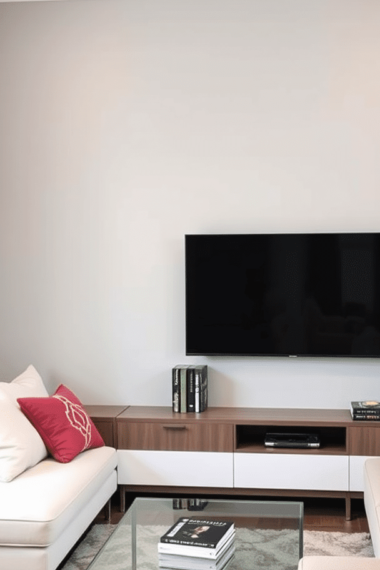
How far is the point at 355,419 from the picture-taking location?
3.98 metres

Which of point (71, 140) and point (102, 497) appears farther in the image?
point (71, 140)

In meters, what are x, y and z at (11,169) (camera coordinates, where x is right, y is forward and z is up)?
(-1.07, 4.58, 0.70)

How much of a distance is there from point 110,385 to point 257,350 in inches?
36.1

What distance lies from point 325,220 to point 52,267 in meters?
1.65

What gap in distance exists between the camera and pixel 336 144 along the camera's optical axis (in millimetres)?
4290

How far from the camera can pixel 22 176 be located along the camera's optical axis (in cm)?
457

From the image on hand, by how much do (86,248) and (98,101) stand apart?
0.87 meters

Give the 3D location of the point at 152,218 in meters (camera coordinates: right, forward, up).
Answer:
(-0.22, 4.46, 0.39)

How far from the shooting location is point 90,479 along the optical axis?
3424 millimetres

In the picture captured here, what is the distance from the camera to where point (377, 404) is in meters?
4.03

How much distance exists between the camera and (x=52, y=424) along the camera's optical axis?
3.65 metres

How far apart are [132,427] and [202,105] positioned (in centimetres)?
190

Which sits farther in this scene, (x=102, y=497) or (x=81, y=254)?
(x=81, y=254)

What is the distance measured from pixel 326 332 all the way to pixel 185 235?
0.99m

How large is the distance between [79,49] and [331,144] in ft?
5.25

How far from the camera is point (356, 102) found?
168 inches

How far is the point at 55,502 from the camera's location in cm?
299

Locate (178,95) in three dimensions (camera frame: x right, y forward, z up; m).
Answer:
(-0.07, 4.43, 1.11)

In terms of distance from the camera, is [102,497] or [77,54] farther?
[77,54]

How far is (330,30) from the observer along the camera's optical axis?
428 cm
